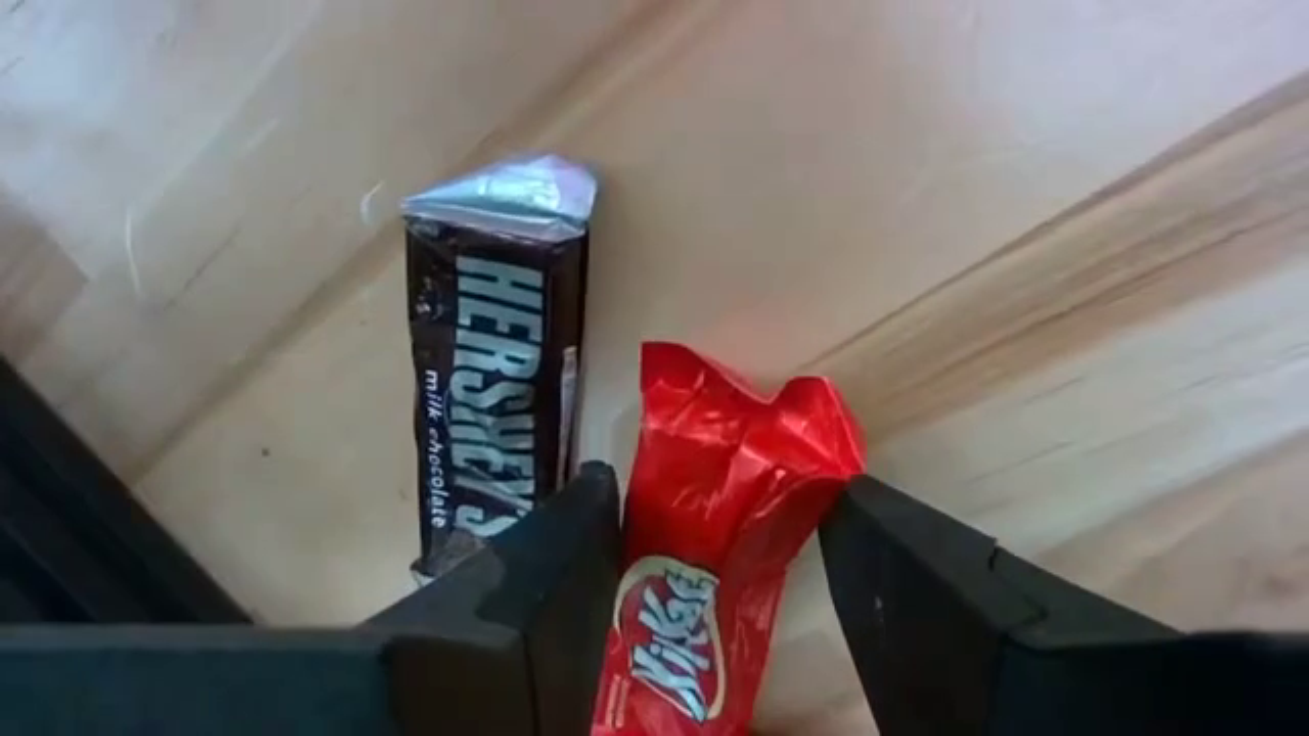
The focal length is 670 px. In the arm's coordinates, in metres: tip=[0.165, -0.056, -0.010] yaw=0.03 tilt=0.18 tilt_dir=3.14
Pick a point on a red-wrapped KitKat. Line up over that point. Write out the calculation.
Red-wrapped KitKat: at (704, 553)
Going straight down, the gripper lands at: (721, 489)
Gap right in the picture ≈ -0.001 m
Gap up in the picture ≈ -0.001 m
Picture right, in the arm's axes = (cos(yaw), sin(yaw)) = (cos(0.03), sin(0.03)) = (1.000, 0.030)
Picture up, in the arm's axes = (-sin(yaw), cos(yaw)) = (-0.030, 1.000)
Move = gap right × picture right + gap up × picture up = -0.001 × (1.000, 0.030) + (-0.001) × (-0.030, 1.000) = (-0.001, -0.001) m
New position = tip + move = (0.165, -0.056) + (-0.001, -0.001) = (0.164, -0.057) m
Length of the move = √((-0.001)² + (-0.001)²) = 0.001 m
Lined up before the move (within 0.02 m)? 0.001 < 0.02, so yes
